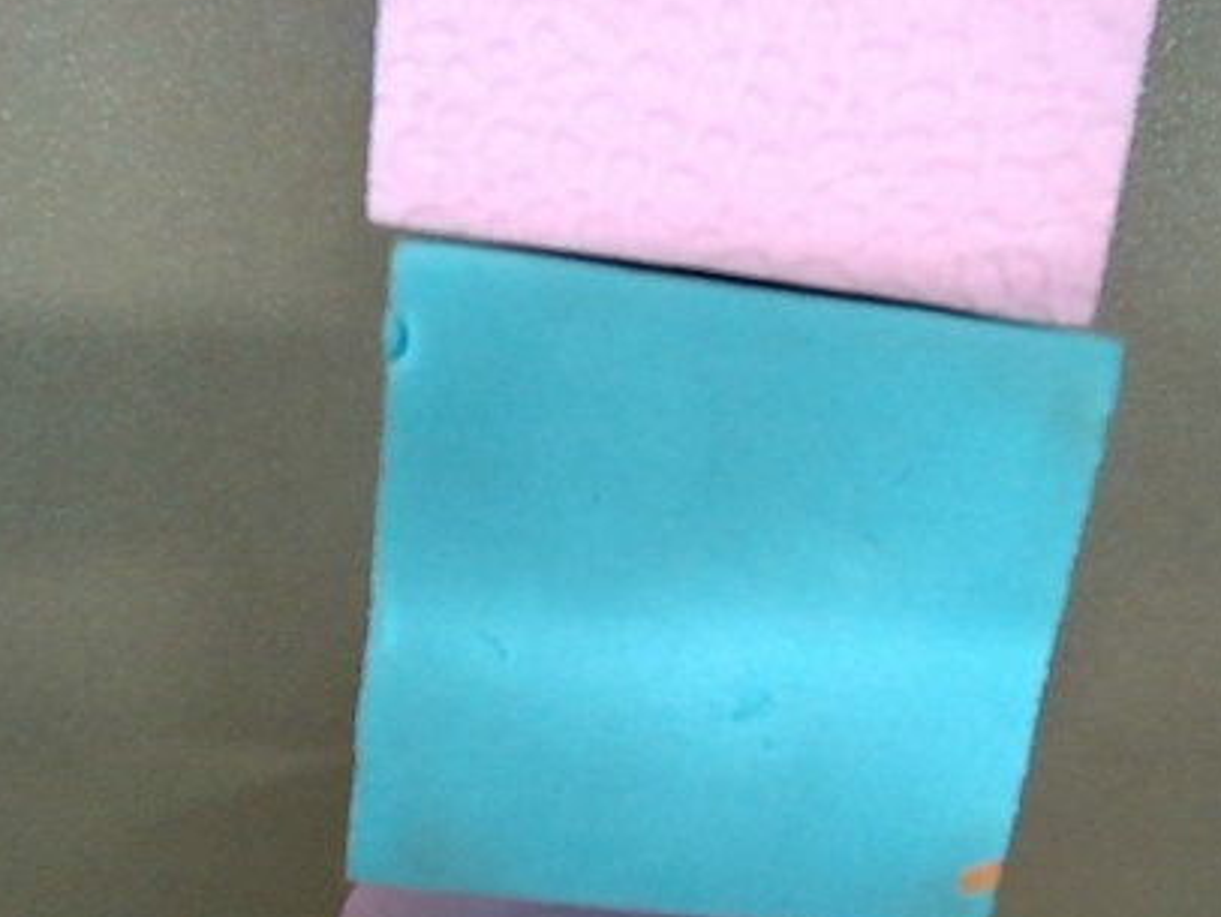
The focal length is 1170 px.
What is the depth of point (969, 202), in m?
0.091
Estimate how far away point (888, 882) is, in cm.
10.9
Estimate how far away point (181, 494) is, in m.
0.152
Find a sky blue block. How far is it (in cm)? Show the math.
Position in the image: (726, 545)
Edges: (378, 559), (1052, 640)
Size in pixels = sqrt((1052 - 378)**2 + (640 - 559)**2) = 679 px
True size ~ 5.9 cm
Depth = focal length * true size / size in pixels = 1170 * 5.9 / 679 = 10.2 cm
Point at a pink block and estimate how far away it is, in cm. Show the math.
Position in the image: (813, 58)
Edges: (379, 28), (1138, 78)
Size in pixels = sqrt((1138 - 379)**2 + (78 - 28)**2) = 761 px
True size ~ 5.7 cm
Depth = focal length * true size / size in pixels = 1170 * 5.7 / 761 = 8.8 cm
